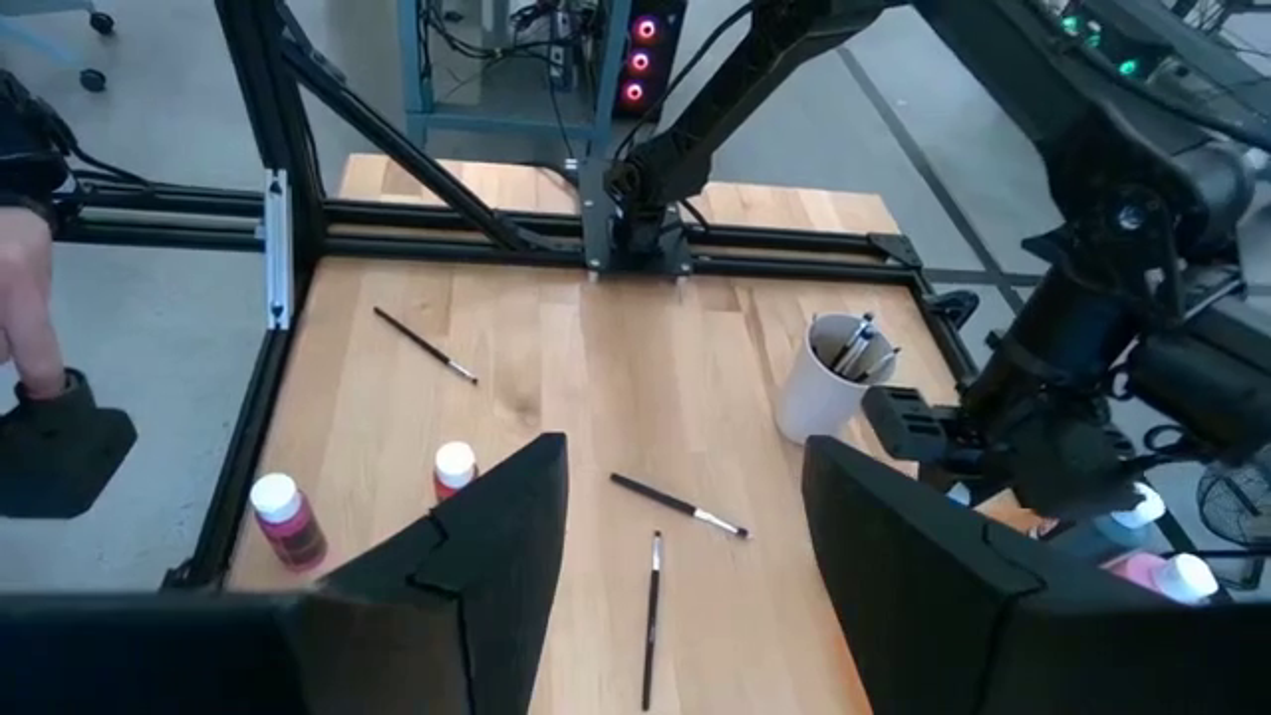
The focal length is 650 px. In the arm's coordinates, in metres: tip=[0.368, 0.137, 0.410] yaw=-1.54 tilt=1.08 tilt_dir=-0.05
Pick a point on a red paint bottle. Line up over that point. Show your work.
Red paint bottle: at (281, 505)
Going straight down, the gripper lands: below the picture
Gap right in the picture ≈ -0.199 m
Gap up in the picture ≈ 0.143 m
Picture right, in the arm's axes = (cos(yaw), sin(yaw)) = (cos(-1.54), sin(-1.54)) = (0.031, -1.000)
Picture up, in the arm's axes = (-sin(yaw), cos(yaw)) = (1.000, 0.031)
Move = gap right * picture right + gap up * picture up = -0.199 * (0.031, -1.000) + 0.143 * (1.000, 0.031) = (0.137, 0.203) m
Goal = tip + move = (0.368, 0.137) + (0.137, 0.203) = (0.505, 0.340) m
Length of the move = sqrt(0.137^2 + 0.203^2) = 0.245 m
Lined up before the move (within 0.02 m)? 0.245 >= 0.02, so no
